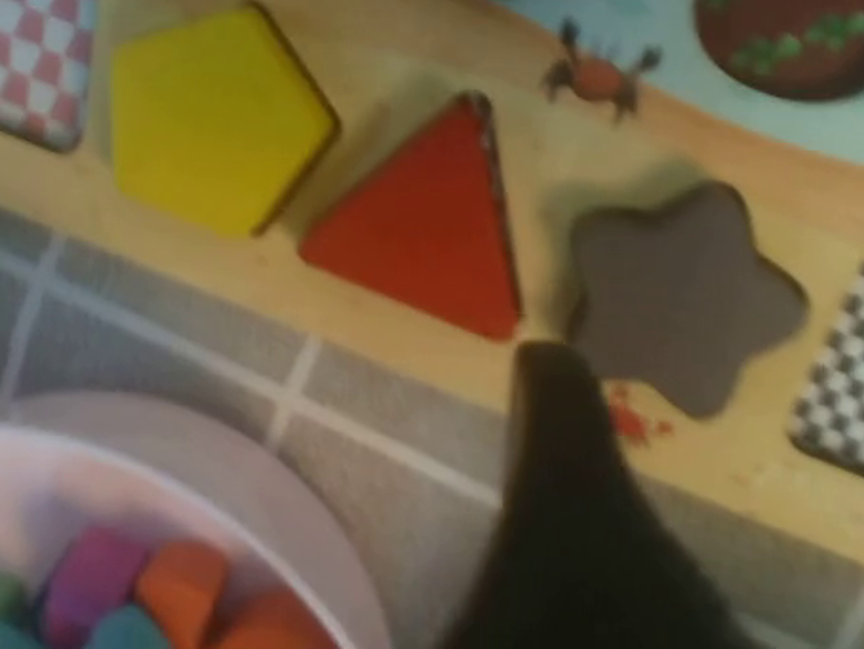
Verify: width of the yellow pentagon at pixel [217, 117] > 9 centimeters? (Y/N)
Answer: N
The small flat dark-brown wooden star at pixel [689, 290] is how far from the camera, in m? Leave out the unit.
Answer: 0.175
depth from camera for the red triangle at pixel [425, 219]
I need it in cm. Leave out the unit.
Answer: 18.3
